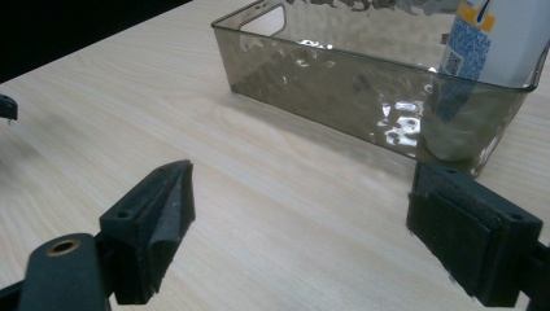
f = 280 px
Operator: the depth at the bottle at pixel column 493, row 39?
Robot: I'd say 14.8cm.
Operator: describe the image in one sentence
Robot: Open black gripper jaws over a light wood-grain tabletop, with a see-through smoky bin behind them that has a white bottle with a blue label in it.
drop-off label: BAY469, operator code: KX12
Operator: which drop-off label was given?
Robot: The drop-off label is BAY469.
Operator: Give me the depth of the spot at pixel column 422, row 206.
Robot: That's 9.0cm.
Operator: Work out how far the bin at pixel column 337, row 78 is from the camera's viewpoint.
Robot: Its depth is about 21.7cm.
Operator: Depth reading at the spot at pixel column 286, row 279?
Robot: Roughly 17.0cm.
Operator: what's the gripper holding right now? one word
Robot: Nothing
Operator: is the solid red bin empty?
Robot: No, and it's see-through smoky grey-brown, not solid red.
